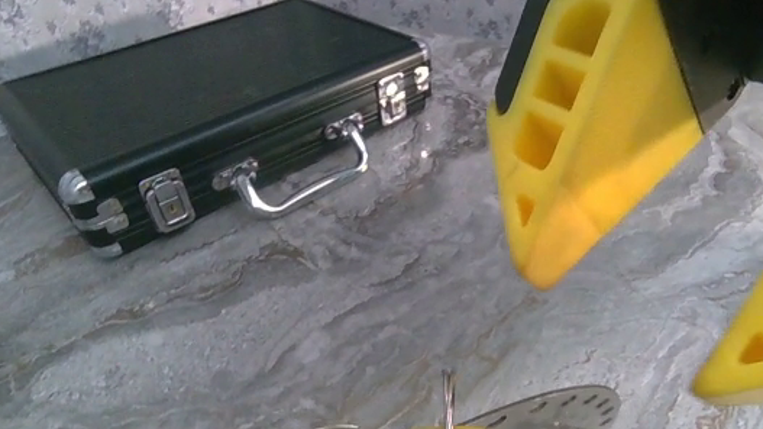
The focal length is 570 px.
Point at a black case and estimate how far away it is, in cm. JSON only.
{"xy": [141, 134], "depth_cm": 37.4}
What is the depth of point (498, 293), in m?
0.340
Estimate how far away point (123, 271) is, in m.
0.368
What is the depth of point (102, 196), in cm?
34.4
